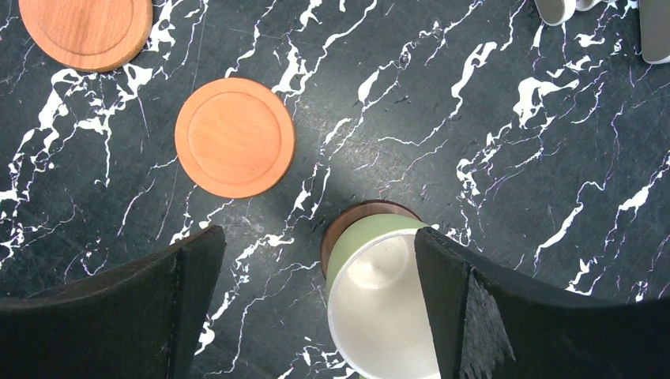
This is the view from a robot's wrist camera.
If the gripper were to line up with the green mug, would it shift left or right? Right, judging by the image.
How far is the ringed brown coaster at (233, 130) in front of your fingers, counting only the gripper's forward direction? Estimated 11.9cm.
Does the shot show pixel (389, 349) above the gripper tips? No.
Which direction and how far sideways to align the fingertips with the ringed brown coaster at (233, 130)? Should be 6.7cm left.
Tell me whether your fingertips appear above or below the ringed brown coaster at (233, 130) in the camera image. In the camera image, the fingertips are below the ringed brown coaster at (233, 130).
